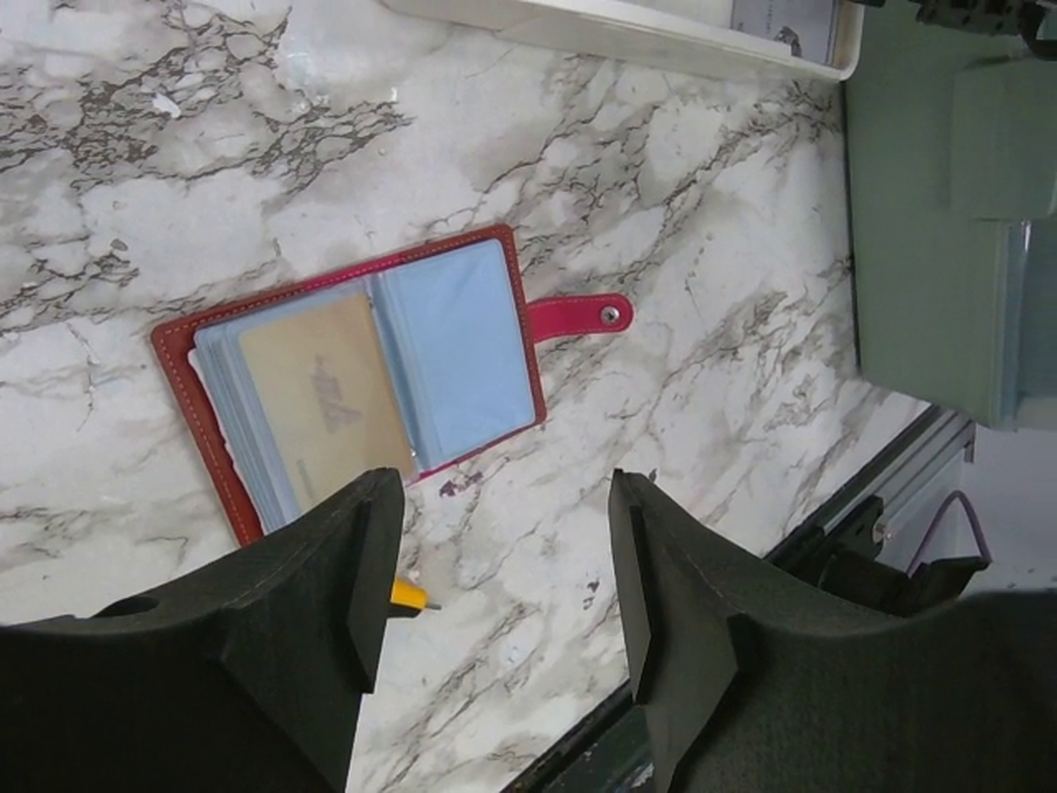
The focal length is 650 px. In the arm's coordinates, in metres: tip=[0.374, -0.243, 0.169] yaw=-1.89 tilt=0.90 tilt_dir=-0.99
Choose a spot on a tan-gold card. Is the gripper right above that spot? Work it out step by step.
Tan-gold card: pixel (317, 362)
Where the gripper would land: (304, 394)
Error right in the picture ≈ 0.006 m
Error up in the picture ≈ 0.011 m
Picture right, in the arm's axes = (cos(yaw), sin(yaw)) = (cos(-1.89), sin(-1.89)) = (-0.314, -0.949)
Picture up, in the arm's axes = (-sin(yaw), cos(yaw)) = (0.949, -0.314)
Move = error right · picture right + error up · picture up = 0.006 · (-0.314, -0.949) + 0.011 · (0.949, -0.314) = (0.009, -0.009) m
Goal = tip + move = (0.374, -0.243) + (0.009, -0.009) = (0.383, -0.252) m
Length of the move = √(0.009² + (-0.009)²) = 0.013 m
Lined up (within 0.02 m)? 0.013 < 0.02, so yes
